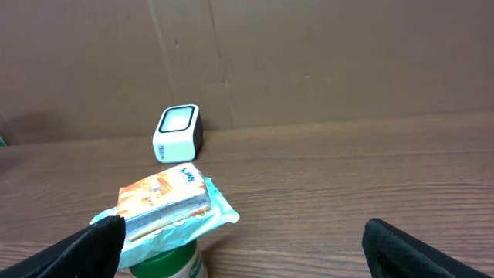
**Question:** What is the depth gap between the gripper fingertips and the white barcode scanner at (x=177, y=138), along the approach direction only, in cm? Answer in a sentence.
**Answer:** The approach depth from the fingertips to the white barcode scanner at (x=177, y=138) is about 38.9 centimeters.

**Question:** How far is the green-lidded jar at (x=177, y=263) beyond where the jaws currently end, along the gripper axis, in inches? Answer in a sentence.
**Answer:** The green-lidded jar at (x=177, y=263) lies ahead of the gripper tips, along the gripper axis, by 3.2 inches.

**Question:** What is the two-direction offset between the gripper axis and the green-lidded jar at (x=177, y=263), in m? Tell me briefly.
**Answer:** It's 0.060 meters to the left and 0.121 meters down.

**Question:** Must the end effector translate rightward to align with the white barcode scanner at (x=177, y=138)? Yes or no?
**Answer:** No.

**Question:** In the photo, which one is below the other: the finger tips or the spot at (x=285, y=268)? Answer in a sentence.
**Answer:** The spot at (x=285, y=268) appears below the finger tips in the photo.

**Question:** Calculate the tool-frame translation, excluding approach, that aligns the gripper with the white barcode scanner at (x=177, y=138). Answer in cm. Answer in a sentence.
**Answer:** Move the gripper 13.9 centimeters to the left and 14.1 centimeters down.

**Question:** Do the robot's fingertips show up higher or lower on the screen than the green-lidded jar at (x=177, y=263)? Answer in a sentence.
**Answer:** The robot's fingertips are higher in the picture.

